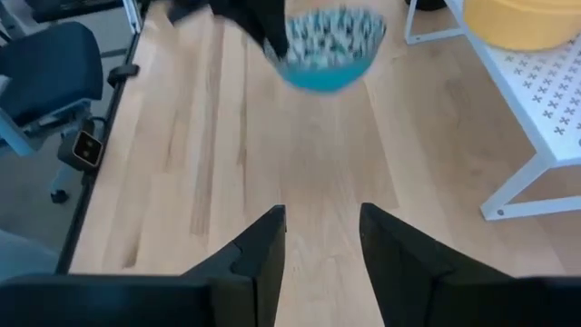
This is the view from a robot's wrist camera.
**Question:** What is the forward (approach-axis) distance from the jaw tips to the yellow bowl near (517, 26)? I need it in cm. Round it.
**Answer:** The yellow bowl near (517, 26): 16 centimetres.

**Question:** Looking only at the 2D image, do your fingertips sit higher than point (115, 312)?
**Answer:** Yes.

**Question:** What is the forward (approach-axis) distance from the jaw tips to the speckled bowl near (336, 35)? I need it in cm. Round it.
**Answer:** The speckled bowl near (336, 35): 23 centimetres.

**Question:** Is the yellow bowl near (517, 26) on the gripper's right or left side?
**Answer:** Right, judging by the image.

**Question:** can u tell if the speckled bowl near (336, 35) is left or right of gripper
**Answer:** Right!

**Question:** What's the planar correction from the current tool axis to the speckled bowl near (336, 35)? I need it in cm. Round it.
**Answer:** Go 3 centimetres to the right and 7 centimetres up.

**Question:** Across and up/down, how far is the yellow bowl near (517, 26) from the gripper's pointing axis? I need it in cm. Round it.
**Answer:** The in-plane displacement from the gripper axis to the yellow bowl near (517, 26) amounts to 17 centimetres to the right and 8 centimetres up.

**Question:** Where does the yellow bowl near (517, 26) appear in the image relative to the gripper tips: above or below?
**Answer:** In the image, the yellow bowl near (517, 26) is above the gripper tips.

